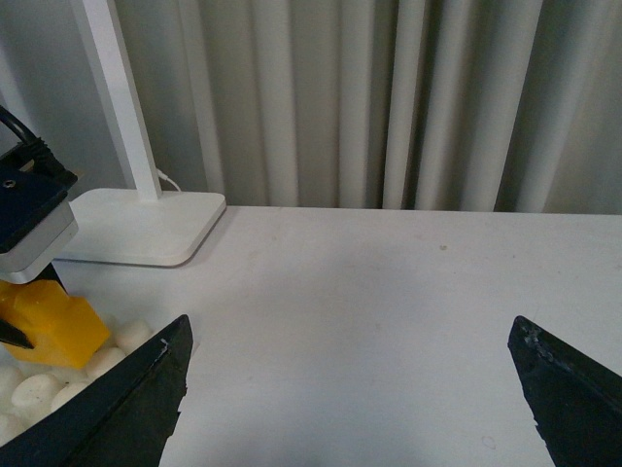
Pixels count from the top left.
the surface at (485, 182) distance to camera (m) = 0.516
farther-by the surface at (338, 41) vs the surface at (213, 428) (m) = 0.216
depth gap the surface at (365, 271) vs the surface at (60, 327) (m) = 0.180
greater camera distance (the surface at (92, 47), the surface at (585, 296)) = surface at (92, 47)
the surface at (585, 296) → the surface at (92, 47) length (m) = 0.637
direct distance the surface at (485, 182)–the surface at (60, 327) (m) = 0.495
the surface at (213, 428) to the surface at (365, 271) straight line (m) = 0.216
